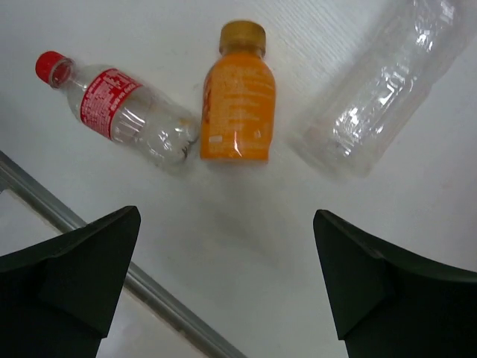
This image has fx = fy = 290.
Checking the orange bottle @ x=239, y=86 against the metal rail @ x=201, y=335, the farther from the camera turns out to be the metal rail.
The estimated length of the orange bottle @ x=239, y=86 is 11.5 cm.
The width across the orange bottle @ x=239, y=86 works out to 5.9 cm.
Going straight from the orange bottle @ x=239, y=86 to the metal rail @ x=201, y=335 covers 29.9 cm.
